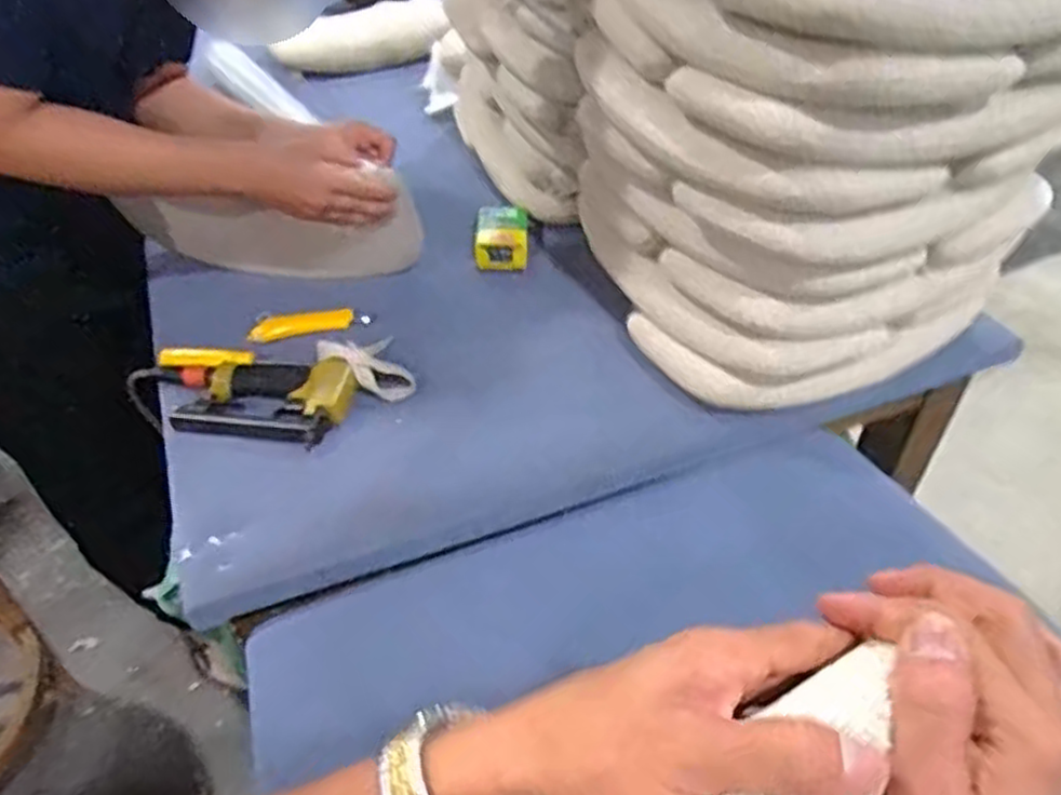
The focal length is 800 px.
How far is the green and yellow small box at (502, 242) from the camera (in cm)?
118.8
